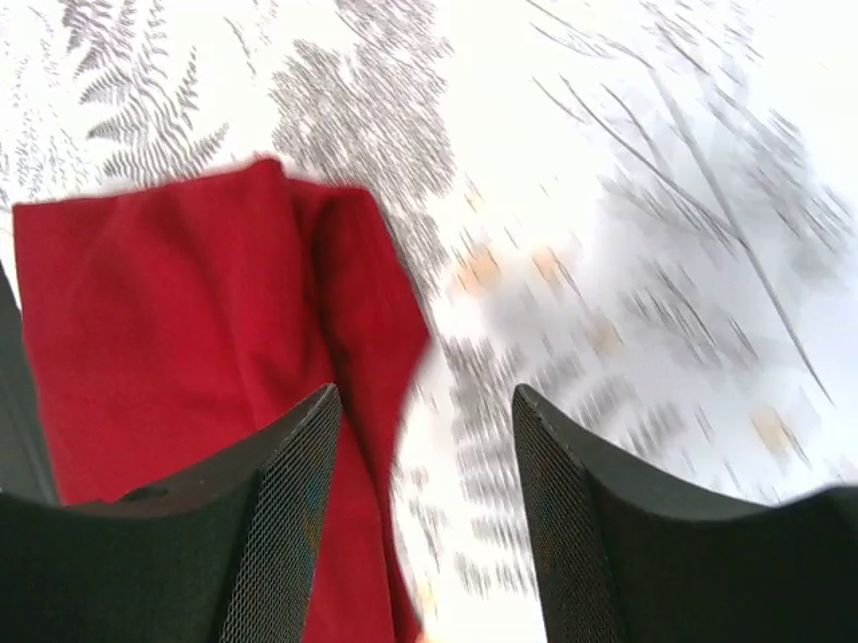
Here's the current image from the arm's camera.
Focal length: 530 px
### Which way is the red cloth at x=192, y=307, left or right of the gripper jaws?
left

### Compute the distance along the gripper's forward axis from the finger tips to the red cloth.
7.5 cm

